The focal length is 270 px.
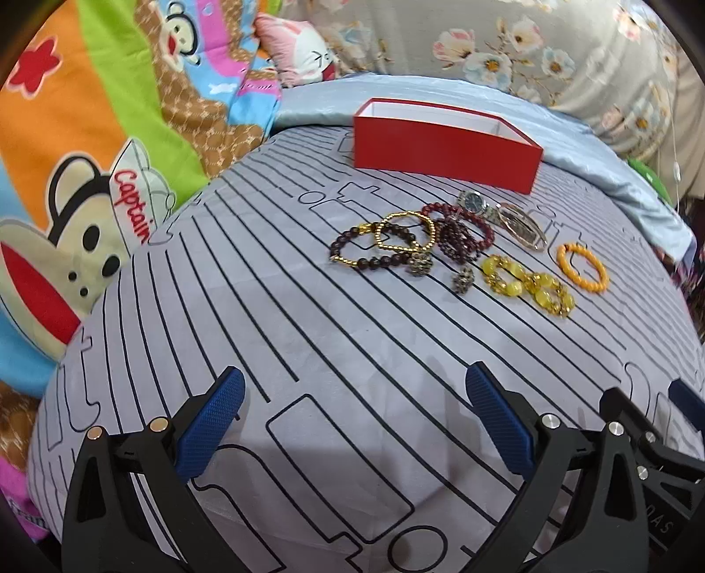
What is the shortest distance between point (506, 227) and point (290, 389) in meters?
0.221

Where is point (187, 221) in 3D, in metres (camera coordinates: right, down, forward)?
(-0.170, -0.067, 0.236)

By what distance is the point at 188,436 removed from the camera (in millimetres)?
62

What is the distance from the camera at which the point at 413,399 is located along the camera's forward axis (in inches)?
4.92

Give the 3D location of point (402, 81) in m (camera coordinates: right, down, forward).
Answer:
(0.199, -0.822, 0.845)

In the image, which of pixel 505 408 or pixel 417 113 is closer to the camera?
pixel 505 408

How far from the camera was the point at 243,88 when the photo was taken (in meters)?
0.478

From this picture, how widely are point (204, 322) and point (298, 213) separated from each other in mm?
128

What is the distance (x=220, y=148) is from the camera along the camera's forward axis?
401 mm

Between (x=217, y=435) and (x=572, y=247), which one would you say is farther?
(x=572, y=247)

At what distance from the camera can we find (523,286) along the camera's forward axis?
0.175 metres

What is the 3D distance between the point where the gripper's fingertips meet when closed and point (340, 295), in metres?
0.052

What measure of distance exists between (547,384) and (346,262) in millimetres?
155

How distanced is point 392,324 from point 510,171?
0.253m

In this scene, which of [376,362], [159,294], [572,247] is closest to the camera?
[376,362]

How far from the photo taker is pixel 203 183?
0.308 meters

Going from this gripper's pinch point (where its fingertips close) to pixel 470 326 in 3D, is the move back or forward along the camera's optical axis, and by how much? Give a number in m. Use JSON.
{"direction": "forward", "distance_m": 0.024}

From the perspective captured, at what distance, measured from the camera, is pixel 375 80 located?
83.3 centimetres

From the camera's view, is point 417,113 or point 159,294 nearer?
point 159,294

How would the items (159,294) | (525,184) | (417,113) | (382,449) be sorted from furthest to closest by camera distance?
(417,113)
(525,184)
(159,294)
(382,449)

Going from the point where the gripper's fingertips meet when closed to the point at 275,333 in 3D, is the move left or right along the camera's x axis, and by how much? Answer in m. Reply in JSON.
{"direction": "left", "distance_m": 0.045}

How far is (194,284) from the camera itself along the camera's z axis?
17.8 centimetres

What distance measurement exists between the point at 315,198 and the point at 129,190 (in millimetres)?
202

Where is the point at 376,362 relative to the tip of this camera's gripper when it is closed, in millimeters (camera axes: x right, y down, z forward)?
(13, 6, 10)

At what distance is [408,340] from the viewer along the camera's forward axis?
14.9cm

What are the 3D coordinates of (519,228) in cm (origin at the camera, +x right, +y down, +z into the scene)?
(15.6, -5.4, 21.5)

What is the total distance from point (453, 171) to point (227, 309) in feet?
0.913
